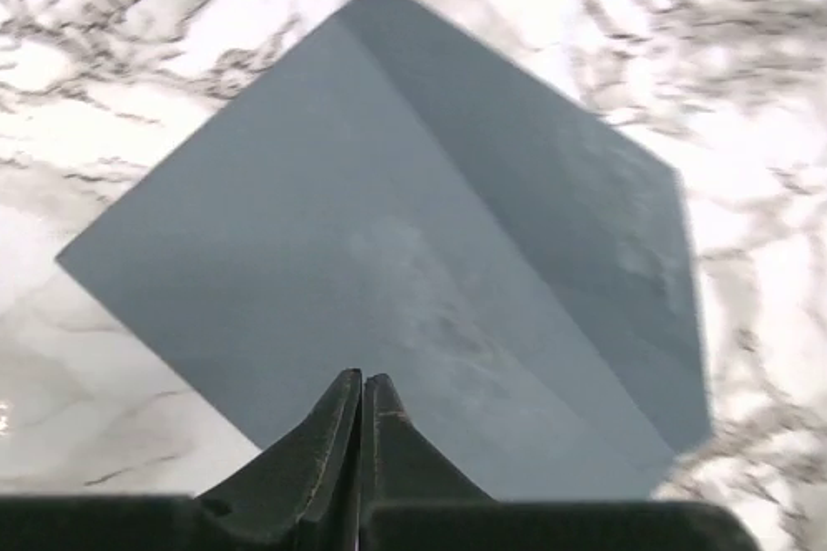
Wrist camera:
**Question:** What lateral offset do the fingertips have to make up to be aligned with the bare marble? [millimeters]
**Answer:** 89 mm left

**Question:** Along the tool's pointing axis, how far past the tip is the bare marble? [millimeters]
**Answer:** 78 mm

